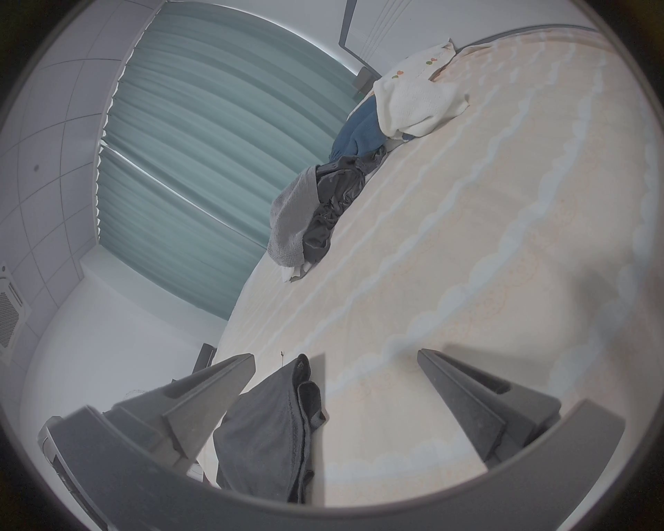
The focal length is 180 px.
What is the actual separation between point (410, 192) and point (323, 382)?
0.243m

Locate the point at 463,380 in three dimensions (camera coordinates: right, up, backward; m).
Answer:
(0.053, -0.046, -0.054)

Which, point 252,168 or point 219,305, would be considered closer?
point 252,168

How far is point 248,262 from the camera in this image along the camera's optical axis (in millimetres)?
1886

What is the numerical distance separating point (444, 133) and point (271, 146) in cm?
144.5

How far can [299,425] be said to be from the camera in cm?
13.7

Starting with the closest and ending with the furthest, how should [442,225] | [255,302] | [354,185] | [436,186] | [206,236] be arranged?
1. [442,225]
2. [436,186]
3. [354,185]
4. [255,302]
5. [206,236]

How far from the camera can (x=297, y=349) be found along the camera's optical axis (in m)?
0.238

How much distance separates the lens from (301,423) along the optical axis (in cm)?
13.7

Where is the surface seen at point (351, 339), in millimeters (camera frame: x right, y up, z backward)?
(19, -72, -167)

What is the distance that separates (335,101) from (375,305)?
158.0 centimetres

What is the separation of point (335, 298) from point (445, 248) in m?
0.143

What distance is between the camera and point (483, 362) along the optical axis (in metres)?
0.072

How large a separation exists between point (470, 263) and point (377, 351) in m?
0.097

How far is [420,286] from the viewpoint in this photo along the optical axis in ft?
0.442

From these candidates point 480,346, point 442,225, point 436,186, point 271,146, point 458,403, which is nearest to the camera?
point 458,403

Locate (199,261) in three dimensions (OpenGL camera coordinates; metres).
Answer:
(-1.540, 0.055, -1.813)

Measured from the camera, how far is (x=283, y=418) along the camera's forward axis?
0.508ft

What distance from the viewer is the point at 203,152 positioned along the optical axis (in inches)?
46.29

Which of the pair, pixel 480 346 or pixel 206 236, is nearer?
pixel 480 346

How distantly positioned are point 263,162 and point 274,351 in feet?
4.927

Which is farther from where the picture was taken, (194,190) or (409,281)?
(194,190)

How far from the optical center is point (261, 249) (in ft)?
5.904
